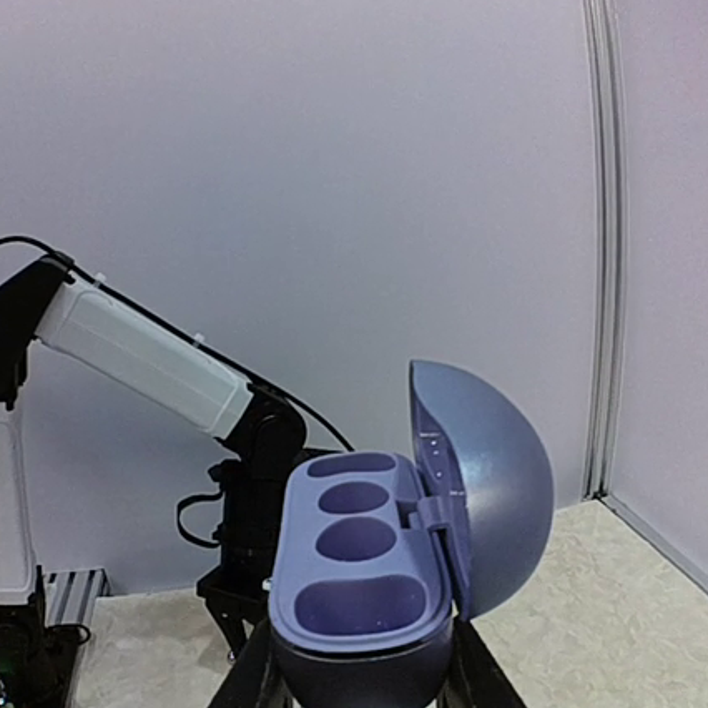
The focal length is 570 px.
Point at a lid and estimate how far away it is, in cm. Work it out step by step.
Position in the image: (481, 454)
Edge pixels: (429, 492), (548, 469)
Apparent size = √((548 - 429)² + (492 - 469)²) = 121 px
True size ≈ 2.1 cm
Distance = focal length · true size / apparent size = 570 · 2.1 / 121 = 9.9 cm
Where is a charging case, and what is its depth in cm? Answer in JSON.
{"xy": [393, 540], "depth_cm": 9.0}
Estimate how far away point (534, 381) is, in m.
0.74
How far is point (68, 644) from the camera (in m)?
0.53
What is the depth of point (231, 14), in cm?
53.4
